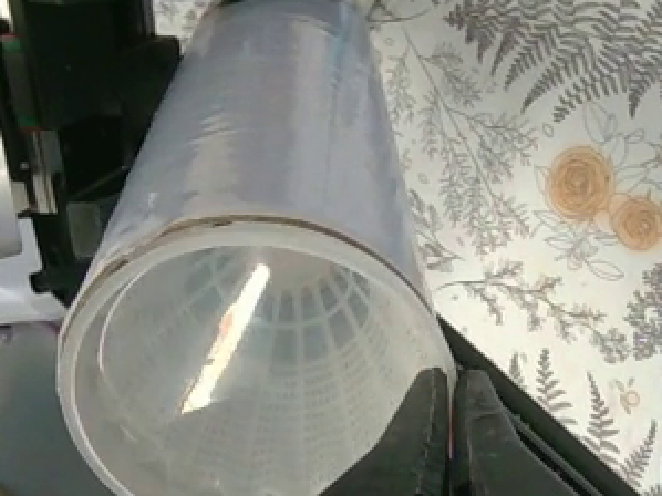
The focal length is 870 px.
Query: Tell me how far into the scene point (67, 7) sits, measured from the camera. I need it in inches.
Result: 11.4 inches
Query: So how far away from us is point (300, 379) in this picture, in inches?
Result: 6.9 inches
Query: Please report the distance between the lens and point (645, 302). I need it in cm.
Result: 42.4 centimeters
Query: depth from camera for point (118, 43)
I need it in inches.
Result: 12.5 inches
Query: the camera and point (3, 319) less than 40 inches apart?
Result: yes
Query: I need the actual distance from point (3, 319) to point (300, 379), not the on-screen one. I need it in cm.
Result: 41.1 centimeters
